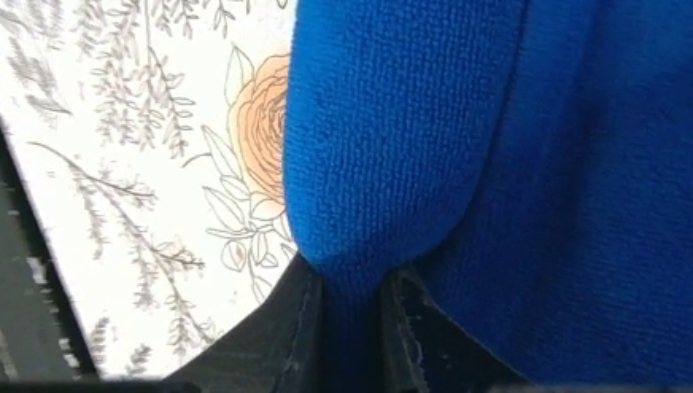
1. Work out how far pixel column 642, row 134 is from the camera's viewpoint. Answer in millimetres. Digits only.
125
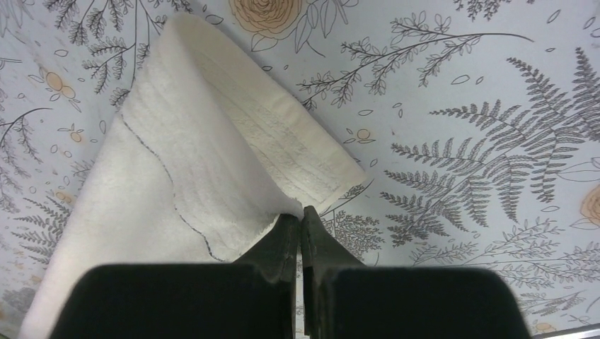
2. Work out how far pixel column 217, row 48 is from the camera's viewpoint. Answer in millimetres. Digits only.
168
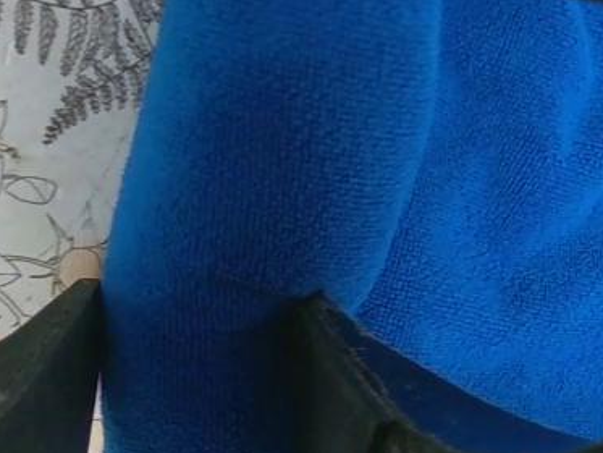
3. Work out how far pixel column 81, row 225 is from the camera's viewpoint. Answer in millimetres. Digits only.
145
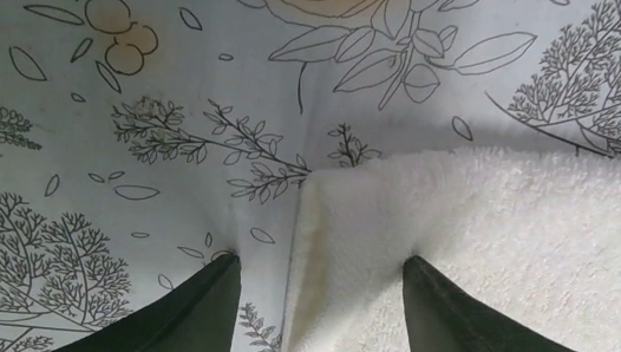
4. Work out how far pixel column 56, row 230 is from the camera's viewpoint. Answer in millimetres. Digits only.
139
